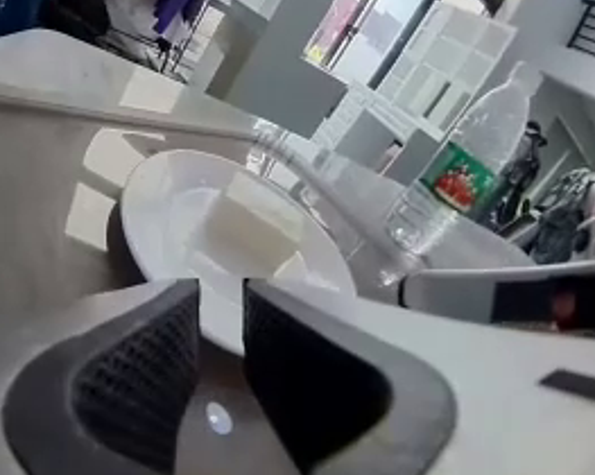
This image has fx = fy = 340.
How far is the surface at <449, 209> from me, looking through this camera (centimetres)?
Roughly 36.8 cm.
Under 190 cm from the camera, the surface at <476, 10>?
no
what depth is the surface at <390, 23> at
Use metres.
Estimated at 3.168 m.
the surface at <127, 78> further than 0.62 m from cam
no
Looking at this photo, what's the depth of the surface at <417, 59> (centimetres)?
300.5 cm or so.
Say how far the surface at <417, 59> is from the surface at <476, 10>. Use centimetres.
approx 148.0 cm
